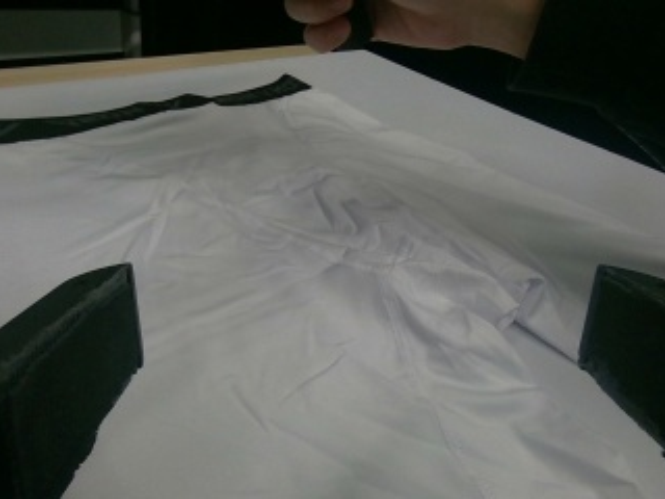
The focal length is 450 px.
At what distance from the camera does the shorts at pixel column 335, row 279 appear?
About 25.1 cm
Please estimate how far the shorts at pixel column 335, row 279 lies from point column 88, row 258.
About 12.9 cm
how far is point column 167, row 379 from point column 262, row 312 in real life
About 5.6 cm
